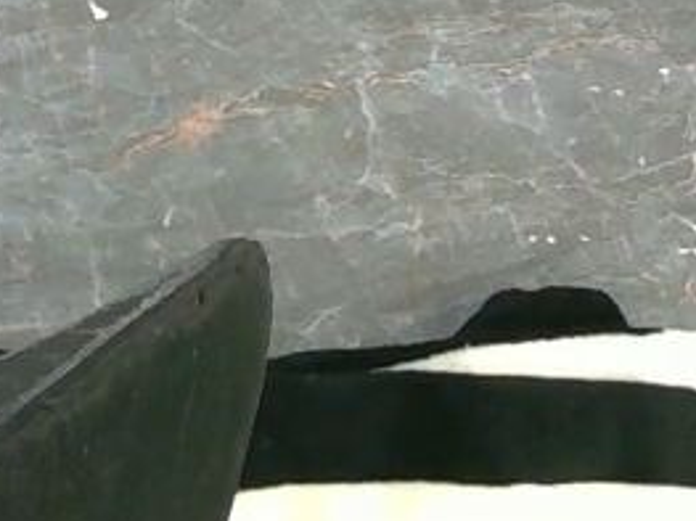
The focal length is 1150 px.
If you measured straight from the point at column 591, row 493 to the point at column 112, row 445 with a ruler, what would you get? 26.8 cm
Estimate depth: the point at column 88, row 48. 42.9 cm
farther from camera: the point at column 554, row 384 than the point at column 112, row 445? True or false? True
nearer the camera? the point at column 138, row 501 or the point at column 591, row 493 The point at column 138, row 501
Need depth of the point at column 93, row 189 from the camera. 41.0 cm
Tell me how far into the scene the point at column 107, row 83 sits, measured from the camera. 42.6 cm
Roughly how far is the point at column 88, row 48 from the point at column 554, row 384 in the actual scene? 20.4 cm
